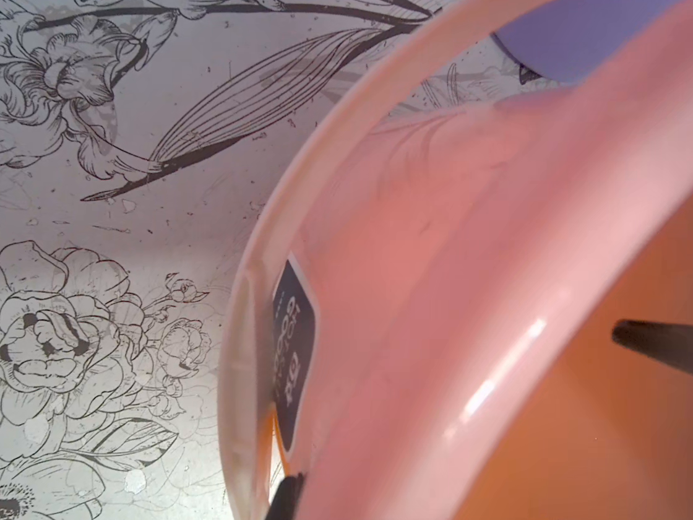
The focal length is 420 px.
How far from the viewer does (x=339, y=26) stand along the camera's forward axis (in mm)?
287

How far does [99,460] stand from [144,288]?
0.090 meters

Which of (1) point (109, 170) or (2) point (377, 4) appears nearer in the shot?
(1) point (109, 170)

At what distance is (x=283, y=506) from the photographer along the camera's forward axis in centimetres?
8.2

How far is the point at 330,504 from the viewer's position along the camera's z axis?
6.0cm

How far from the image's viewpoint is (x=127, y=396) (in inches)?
8.91

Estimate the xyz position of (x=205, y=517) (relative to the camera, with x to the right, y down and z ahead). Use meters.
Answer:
(-0.081, 0.139, 0.234)

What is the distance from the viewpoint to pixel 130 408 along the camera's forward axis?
22.6 cm

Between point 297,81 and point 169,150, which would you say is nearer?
point 169,150

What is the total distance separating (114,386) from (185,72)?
0.579ft

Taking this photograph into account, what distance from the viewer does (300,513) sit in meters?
0.065

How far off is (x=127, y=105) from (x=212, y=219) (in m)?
0.077

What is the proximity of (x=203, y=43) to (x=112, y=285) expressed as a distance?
14.7 cm

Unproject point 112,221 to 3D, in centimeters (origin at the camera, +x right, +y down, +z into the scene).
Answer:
(-13.3, -2.0, 23.1)

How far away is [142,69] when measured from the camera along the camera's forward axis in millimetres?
243

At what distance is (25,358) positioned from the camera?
0.212 metres

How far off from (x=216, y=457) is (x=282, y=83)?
0.220 meters

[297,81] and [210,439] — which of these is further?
[297,81]

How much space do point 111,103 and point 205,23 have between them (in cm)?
7.4

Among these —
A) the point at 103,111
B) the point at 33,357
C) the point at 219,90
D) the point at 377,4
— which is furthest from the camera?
the point at 377,4

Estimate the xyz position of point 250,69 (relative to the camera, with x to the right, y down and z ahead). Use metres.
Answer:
(-0.061, -0.113, 0.264)

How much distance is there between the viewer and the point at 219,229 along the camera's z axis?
0.250 meters

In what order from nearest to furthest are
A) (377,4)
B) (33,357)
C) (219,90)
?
(33,357) → (219,90) → (377,4)
